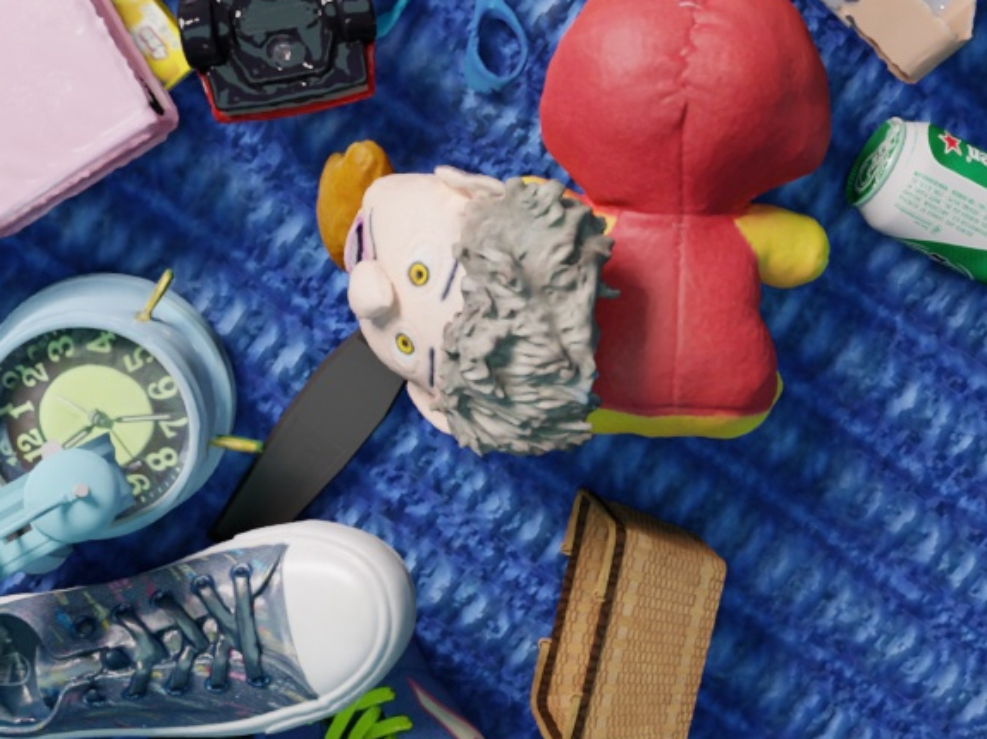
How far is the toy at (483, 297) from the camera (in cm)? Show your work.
Edge pixels: (463, 170), (463, 447)
True size ~ 11.5 cm
Size in pixels = 447 - 170 = 277 px
Focal length ~ 1580 px
Distance from the camera = focal length * true size / size in pixels = 1580 * 11.5 / 277 = 65.6 cm
